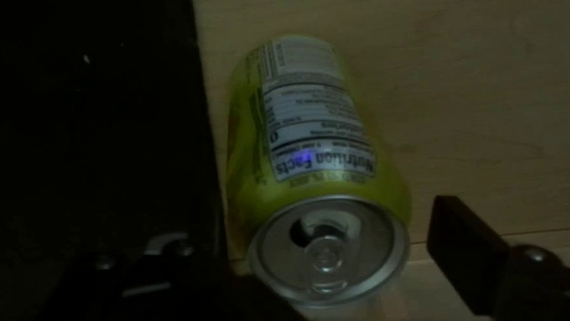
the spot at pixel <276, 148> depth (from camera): 16.8 cm
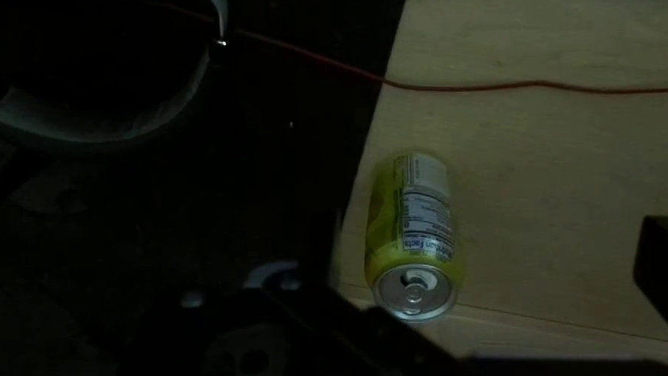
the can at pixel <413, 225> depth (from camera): 35.2 cm
